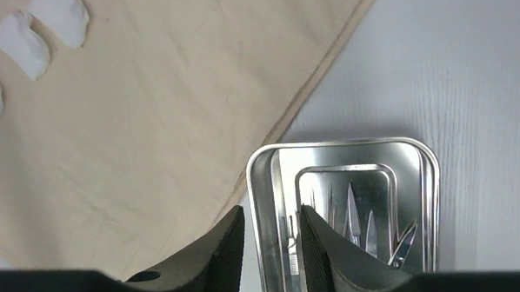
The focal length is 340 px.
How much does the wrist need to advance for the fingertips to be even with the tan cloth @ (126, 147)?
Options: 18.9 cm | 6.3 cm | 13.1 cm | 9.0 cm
18.9 cm
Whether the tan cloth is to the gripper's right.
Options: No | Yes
No
